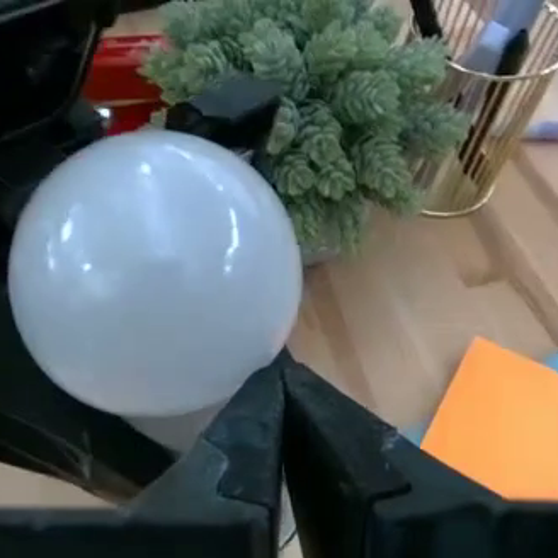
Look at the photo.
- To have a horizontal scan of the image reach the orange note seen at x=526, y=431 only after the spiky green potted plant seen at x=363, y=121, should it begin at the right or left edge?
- left
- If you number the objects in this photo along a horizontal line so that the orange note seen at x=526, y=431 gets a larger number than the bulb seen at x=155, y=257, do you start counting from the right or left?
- left
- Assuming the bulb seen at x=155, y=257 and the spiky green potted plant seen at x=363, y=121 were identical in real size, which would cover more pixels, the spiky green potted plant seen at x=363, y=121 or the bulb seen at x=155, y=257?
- the bulb
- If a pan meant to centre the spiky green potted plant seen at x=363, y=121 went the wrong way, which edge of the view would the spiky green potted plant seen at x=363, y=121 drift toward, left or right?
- right
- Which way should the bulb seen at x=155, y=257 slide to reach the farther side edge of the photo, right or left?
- right
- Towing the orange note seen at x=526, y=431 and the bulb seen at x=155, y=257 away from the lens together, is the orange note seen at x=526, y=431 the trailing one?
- no
